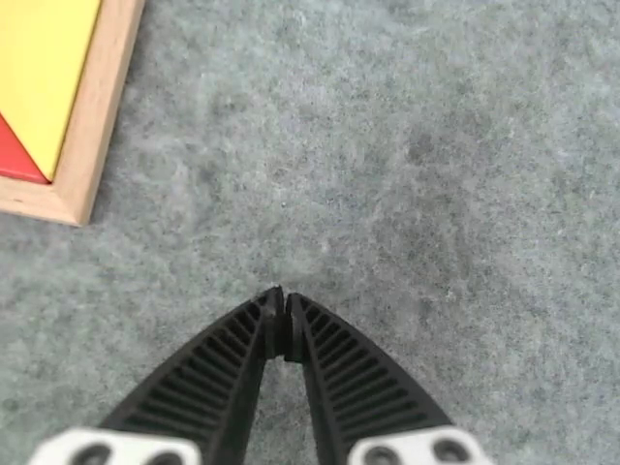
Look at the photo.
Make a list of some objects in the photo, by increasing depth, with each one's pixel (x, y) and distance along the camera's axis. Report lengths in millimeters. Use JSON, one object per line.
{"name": "wooden puzzle tray", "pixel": [69, 199], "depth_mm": 129}
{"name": "yellow puzzle piece", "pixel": [45, 44], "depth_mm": 134}

